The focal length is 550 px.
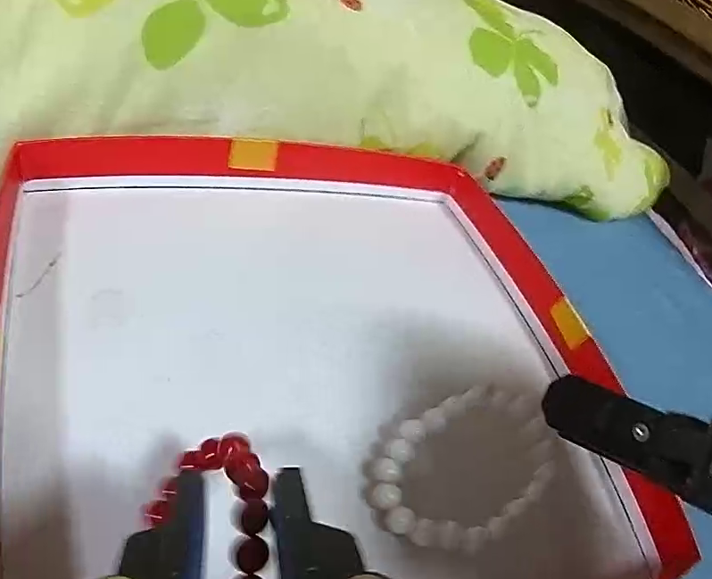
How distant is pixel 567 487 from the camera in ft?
0.724

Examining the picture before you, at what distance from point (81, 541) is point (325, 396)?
0.105m

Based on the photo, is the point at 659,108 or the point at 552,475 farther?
the point at 659,108

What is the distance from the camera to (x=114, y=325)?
19.6cm

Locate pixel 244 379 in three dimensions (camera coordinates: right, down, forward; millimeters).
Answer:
(-42, 34, 200)

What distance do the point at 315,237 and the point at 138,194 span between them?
0.092 metres

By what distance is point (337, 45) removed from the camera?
278mm

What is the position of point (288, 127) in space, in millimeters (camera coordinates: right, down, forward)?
(-34, -89, 290)

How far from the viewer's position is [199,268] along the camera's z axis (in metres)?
0.234

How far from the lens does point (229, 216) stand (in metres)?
0.268

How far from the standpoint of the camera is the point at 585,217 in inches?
18.26

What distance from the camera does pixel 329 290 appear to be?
0.827 feet

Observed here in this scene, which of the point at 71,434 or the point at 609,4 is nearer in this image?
the point at 71,434

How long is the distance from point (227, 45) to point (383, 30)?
9.2 centimetres

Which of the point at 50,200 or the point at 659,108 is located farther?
the point at 659,108

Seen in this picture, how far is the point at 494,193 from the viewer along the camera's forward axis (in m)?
0.398

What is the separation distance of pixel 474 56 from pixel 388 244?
14.3cm

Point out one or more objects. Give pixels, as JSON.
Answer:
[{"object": "dark red glossy bead bracelet", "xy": [234, 535]}, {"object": "white pearl-like bead bracelet", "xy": [421, 482]}]
